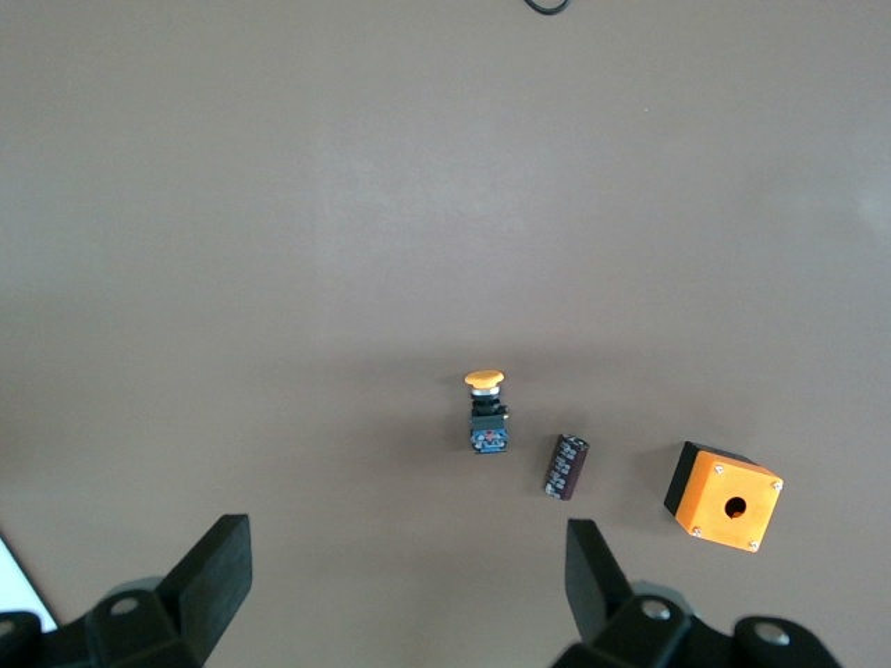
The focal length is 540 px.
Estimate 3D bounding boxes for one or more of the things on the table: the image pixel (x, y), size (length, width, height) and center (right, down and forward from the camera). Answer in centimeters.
- yellow push button switch: [714, 494], [8.3, 8.0, 6.3], [27.5, 15.6, 53.8] cm

